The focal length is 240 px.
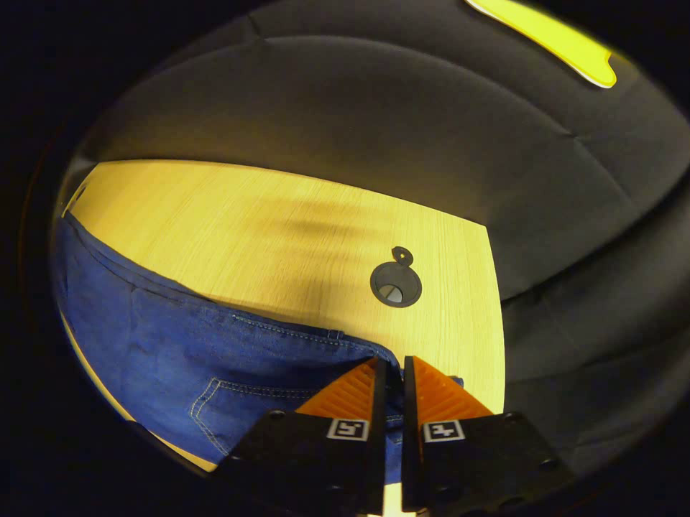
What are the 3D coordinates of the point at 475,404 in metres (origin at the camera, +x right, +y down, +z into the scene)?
(0.051, 0.071, 0.066)

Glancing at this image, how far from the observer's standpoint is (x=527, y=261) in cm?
32.1

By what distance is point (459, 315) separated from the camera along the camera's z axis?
0.237 metres

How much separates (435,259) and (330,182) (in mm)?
199

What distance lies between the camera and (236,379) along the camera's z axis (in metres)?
0.145

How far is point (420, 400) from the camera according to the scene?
0.259ft

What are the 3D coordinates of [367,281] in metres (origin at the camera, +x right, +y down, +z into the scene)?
(0.024, 0.029, 0.245)

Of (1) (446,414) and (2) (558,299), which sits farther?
(2) (558,299)

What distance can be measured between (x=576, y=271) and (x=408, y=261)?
355mm

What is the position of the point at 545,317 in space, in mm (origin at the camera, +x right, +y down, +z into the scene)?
(420, 145, 333)

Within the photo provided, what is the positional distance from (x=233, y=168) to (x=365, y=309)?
324 millimetres

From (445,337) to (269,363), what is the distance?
0.600 ft

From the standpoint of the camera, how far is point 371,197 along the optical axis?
321 millimetres

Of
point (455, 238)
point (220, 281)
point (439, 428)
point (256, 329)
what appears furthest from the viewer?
point (455, 238)

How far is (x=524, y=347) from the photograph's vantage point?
1.248 ft

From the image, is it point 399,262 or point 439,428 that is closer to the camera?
point 439,428

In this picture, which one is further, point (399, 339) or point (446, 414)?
point (399, 339)

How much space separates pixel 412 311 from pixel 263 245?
187 millimetres

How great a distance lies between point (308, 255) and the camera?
0.255m

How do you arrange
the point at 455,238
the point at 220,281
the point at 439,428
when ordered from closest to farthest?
1. the point at 439,428
2. the point at 220,281
3. the point at 455,238

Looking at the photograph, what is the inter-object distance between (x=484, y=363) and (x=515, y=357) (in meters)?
0.360

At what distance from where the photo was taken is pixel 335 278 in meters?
0.244

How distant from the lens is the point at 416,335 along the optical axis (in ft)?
0.715
